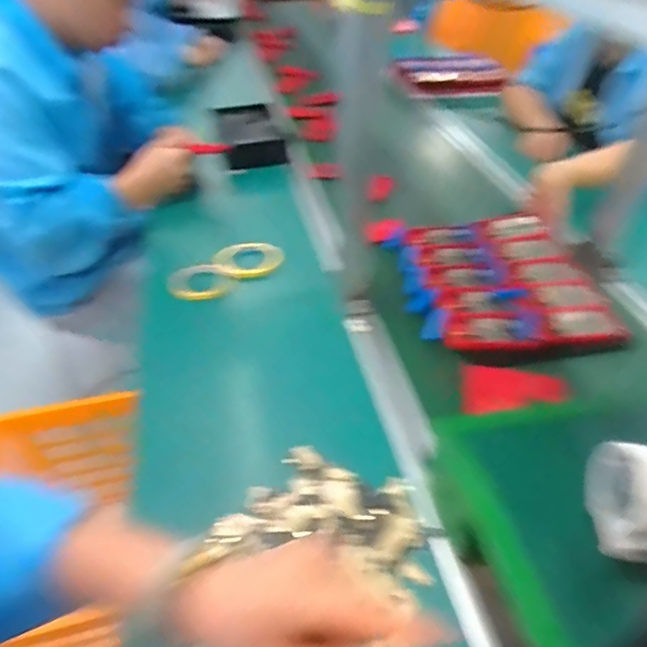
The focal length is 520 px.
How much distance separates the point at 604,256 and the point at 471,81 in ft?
2.936

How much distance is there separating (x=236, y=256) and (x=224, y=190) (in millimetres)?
287

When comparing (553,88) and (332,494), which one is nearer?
(332,494)

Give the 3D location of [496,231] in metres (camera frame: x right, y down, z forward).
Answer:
(0.300, -0.158, 0.897)

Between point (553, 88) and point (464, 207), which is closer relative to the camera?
point (553, 88)

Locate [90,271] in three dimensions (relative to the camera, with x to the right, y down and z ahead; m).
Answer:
(-0.466, -0.103, 1.053)

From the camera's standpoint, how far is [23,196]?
0.869 meters

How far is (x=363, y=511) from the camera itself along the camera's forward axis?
52.7 centimetres

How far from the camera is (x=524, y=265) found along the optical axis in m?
0.829

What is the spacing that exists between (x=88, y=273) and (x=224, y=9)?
169.4cm

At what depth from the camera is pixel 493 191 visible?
1.722 metres

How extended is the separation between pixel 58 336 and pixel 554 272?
107.4 cm

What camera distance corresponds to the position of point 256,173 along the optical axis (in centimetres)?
115.8

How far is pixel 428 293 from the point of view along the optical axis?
78.2 centimetres

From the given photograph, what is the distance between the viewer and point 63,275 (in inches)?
41.03

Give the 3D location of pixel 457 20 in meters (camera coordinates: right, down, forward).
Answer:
(0.468, -1.049, 1.851)

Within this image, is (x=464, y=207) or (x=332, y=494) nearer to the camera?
(x=332, y=494)

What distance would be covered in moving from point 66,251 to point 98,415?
0.348 metres

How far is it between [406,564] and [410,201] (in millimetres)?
1432

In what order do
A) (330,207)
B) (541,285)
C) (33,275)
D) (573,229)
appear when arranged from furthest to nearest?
(330,207) → (33,275) → (573,229) → (541,285)

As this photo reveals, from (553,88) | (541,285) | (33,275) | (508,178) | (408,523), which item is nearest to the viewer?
(408,523)

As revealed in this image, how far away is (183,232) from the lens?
112.1 centimetres

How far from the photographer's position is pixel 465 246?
34.45 inches
